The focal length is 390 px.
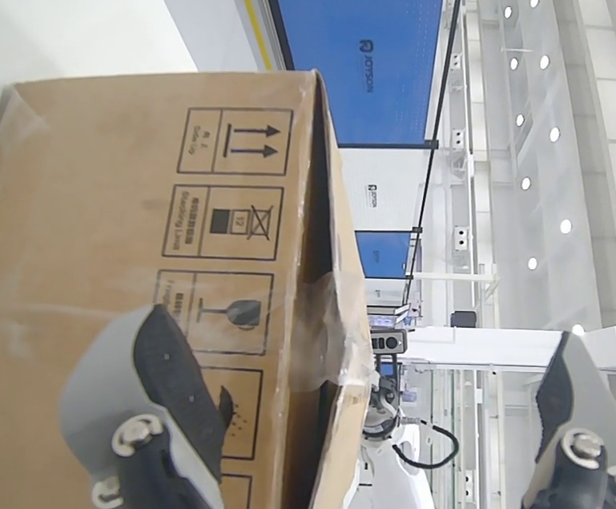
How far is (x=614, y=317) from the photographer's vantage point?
434.2cm

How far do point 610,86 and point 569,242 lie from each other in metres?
2.200

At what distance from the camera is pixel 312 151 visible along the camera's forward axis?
0.645ft

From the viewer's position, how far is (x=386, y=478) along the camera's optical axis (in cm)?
48.6

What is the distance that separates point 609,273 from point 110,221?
5.984 metres

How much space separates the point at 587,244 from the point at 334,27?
4606 mm

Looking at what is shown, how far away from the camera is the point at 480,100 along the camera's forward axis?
24.149ft

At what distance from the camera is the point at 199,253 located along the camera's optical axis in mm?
178

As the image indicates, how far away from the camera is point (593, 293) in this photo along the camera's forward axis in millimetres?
4655

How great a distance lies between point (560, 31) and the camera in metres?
6.132

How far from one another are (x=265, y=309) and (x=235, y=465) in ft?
0.202

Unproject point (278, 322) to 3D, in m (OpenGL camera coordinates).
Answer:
(-0.012, -0.028, -0.158)

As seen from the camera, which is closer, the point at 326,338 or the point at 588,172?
the point at 326,338

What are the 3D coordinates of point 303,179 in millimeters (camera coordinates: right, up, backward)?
(-1, 34, -183)

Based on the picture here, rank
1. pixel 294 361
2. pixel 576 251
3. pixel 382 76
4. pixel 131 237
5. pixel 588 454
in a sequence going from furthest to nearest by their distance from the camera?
pixel 576 251 > pixel 382 76 > pixel 131 237 > pixel 294 361 > pixel 588 454

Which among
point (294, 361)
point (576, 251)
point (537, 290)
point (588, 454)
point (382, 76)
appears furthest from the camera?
point (537, 290)

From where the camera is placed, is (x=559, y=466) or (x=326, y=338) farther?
(x=326, y=338)

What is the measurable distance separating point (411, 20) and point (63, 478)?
8.492 ft

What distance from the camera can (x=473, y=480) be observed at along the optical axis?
5.727 metres

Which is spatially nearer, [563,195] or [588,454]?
[588,454]

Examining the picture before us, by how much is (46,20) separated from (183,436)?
0.878 ft

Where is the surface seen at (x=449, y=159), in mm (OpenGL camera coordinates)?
(2641, 1779, -7183)

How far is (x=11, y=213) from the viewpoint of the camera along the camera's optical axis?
0.203 m
